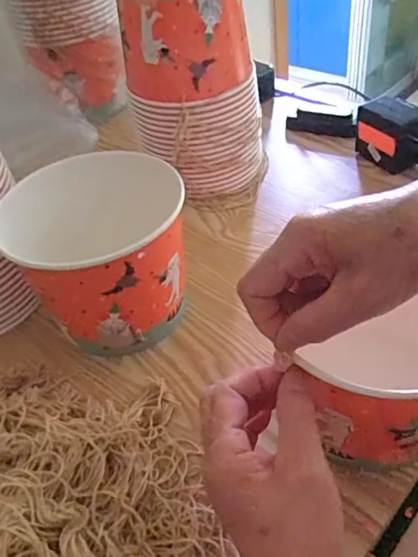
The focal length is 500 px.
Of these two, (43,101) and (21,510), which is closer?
(21,510)

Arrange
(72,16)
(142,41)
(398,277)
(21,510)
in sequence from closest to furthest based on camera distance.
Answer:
1. (398,277)
2. (21,510)
3. (142,41)
4. (72,16)

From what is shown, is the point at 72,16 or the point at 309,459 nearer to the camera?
the point at 309,459

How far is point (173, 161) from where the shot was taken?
1.966 feet

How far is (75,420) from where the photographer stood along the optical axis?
40.2cm

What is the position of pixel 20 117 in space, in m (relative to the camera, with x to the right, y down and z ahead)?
(-0.270, -0.232, 0.727)

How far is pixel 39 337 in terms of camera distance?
19.92 inches

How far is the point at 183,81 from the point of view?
21.48 inches

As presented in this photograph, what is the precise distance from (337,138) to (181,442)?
0.50m

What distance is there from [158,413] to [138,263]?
0.416ft

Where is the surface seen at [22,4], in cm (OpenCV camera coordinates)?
(-25.8, -37.9, 69.8)

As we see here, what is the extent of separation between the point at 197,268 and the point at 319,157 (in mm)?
271

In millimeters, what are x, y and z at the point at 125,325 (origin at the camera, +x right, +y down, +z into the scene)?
(-74, 42, 444)

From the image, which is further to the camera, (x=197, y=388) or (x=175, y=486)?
(x=197, y=388)

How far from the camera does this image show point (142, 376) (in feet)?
1.50

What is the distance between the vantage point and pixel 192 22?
508 mm

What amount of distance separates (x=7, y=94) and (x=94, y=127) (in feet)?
0.42

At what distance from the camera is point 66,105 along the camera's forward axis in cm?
76.2

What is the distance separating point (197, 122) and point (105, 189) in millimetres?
152

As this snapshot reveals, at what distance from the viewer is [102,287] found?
0.40 metres

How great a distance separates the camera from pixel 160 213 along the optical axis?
50.4 cm

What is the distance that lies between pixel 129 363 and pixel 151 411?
0.237 feet

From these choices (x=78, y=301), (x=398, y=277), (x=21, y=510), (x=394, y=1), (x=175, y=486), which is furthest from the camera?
(x=394, y=1)
